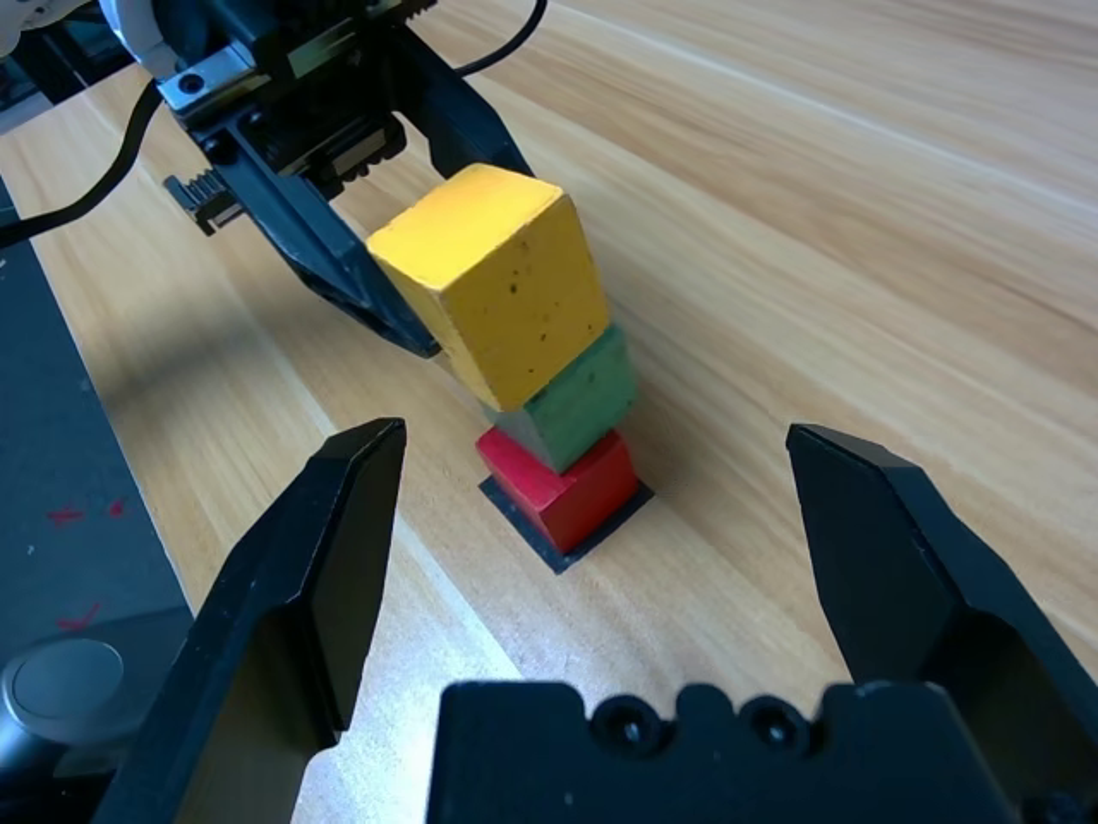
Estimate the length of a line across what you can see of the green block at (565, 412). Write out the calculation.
Actual size ≈ 4.4 cm
Edge pixels: (521, 442), (632, 368)
Size in the image = √((632 - 521)² + (442 - 368)²) = 133 px
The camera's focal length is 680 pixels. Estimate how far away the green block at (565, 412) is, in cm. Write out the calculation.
Distance from the camera = focal length · actual size / size in the image = 680 · 4.4 / 133 = 22.5 cm
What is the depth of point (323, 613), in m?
0.09
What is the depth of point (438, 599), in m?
0.26
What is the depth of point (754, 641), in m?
0.22
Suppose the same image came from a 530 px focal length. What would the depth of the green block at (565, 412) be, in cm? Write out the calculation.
Distance from the camera = focal length · actual size / size in the image = 530 · 4.4 / 133 = 17.5 cm
